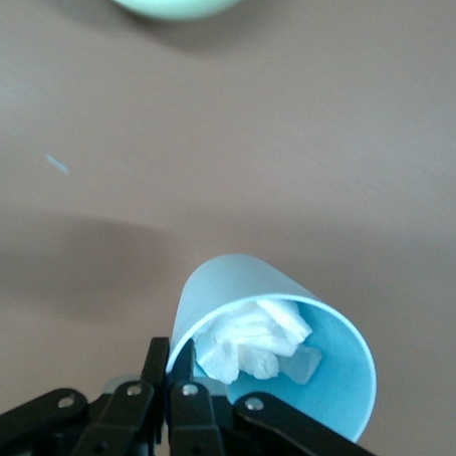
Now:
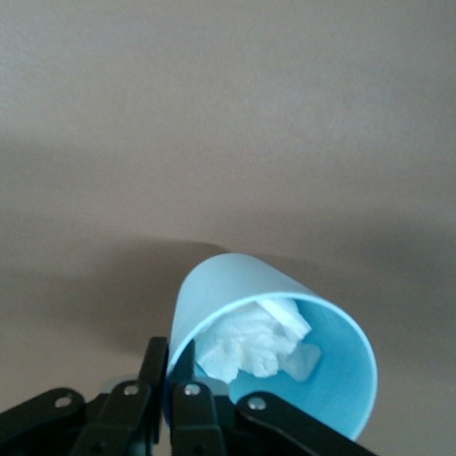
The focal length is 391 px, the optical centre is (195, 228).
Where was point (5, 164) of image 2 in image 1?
hidden
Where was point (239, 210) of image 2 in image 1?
[410, 366]
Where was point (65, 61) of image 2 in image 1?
[314, 281]
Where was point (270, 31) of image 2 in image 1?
[438, 260]
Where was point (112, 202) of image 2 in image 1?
hidden
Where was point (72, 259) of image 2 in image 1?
hidden
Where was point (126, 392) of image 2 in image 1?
on the gripper
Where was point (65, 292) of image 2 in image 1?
hidden
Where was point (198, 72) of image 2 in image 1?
[393, 285]
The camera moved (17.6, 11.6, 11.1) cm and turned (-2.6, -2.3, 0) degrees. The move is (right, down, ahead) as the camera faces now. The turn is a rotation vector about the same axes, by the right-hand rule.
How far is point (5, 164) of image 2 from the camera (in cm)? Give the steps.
Match in image 1: hidden, so can't triangulate
Depth ~ 21.1 cm
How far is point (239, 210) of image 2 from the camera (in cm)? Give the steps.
Match in image 1: (410, 366)
Lens distortion: small
Without the rotation = (410, 366) rotated by (2.6, 2.3, 0) degrees = (427, 349)
Parallax in x = 427 - 239 = 188 px
Pixels from centre = 427 - 195 = 232 px
Depth = (focal length * move right - pixels from centre * move ahead) / parallax = (391 * 17.6 - 232 * 11.1) / 188 = (6881.6 - 2575.2) / 188 = 4306.4 / 188 = 22.9 cm
